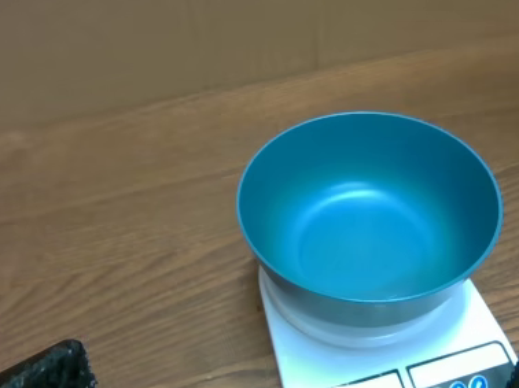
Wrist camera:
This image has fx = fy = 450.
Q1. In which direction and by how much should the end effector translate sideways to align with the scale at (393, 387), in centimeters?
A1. 5.3 cm right

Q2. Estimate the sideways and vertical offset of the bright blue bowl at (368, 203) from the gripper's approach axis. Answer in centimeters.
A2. 4.8 cm right; 8.4 cm down

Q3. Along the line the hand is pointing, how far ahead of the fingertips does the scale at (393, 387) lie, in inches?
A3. Approx. 5.3 in

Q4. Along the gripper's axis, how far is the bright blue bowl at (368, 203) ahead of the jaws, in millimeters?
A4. Approx. 258 mm

